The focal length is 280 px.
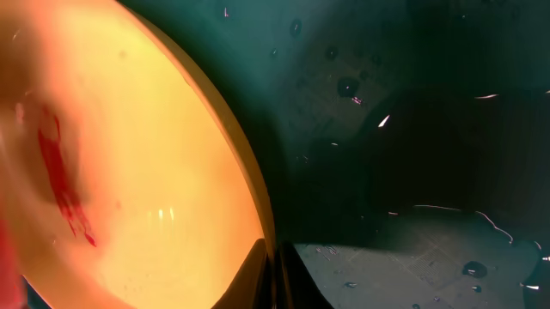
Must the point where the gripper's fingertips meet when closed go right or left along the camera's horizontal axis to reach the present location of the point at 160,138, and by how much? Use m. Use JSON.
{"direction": "left", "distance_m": 0.046}

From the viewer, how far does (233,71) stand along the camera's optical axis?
0.309 feet

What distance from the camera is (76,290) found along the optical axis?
0.547 ft

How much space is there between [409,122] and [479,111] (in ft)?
0.053

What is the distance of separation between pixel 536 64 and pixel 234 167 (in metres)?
0.090

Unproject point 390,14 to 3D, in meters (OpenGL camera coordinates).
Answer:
(0.031, 0.036, -0.072)

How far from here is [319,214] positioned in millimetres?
97

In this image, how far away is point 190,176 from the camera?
116mm

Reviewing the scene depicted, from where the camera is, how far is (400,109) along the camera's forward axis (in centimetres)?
7.7

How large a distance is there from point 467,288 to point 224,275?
91 mm

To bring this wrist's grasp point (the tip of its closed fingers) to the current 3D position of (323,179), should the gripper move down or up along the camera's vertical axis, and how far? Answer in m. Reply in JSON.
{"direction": "up", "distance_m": 0.026}

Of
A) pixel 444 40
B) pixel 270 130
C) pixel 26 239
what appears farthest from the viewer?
pixel 26 239

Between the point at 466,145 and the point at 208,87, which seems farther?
the point at 208,87

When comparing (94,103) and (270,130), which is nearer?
(270,130)

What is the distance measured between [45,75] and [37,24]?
0.87 inches

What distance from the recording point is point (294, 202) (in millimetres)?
100

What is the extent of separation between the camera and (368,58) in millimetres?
77

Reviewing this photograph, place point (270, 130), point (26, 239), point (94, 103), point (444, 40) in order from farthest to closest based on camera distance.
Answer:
point (26, 239) → point (94, 103) → point (270, 130) → point (444, 40)

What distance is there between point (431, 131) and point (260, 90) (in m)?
0.052

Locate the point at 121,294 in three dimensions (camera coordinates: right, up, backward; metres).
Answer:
(-0.087, -0.082, -0.160)

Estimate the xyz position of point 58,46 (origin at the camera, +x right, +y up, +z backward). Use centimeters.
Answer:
(-9.3, 4.7, -12.1)

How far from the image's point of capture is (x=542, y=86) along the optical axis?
64 mm

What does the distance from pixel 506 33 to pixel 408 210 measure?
51 millimetres

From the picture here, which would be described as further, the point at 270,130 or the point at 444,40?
the point at 270,130

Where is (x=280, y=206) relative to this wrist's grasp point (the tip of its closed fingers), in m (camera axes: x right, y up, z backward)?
(0.003, 0.015, -0.008)

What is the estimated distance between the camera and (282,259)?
0.077 metres

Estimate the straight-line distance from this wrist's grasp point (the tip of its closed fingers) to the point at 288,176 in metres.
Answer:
0.028
